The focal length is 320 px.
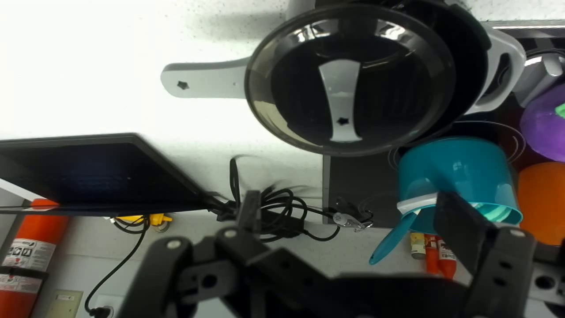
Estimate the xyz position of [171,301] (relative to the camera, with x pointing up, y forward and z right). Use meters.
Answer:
(-0.038, 0.086, -0.030)

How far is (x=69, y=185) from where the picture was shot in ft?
1.812

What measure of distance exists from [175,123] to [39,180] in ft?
1.064

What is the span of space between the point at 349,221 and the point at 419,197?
34.0cm

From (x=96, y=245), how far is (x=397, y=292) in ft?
2.525

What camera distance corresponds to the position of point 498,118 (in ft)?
1.009

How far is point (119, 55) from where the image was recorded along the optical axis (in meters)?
0.302

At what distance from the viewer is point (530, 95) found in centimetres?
23.8

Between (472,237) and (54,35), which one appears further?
(54,35)

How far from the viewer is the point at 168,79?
19.0cm

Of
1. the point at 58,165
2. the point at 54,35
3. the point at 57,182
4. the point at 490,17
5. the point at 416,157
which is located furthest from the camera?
the point at 57,182

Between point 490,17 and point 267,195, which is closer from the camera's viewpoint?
point 490,17

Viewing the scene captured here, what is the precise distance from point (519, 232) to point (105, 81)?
1.207 feet

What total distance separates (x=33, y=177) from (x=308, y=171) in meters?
0.458

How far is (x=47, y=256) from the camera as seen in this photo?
0.665 metres

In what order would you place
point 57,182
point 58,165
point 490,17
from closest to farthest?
point 490,17 < point 58,165 < point 57,182

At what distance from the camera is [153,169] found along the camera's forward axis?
48.3cm

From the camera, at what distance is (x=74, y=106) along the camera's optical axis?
0.388 m

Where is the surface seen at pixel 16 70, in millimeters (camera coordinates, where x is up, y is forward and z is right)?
(93, 336, -277)

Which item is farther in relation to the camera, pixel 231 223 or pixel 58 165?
pixel 231 223

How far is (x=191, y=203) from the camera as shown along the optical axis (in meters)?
0.558

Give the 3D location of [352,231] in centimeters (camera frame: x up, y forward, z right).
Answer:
(-15.7, 71.1, 15.0)

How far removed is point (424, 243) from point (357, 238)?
15.1cm
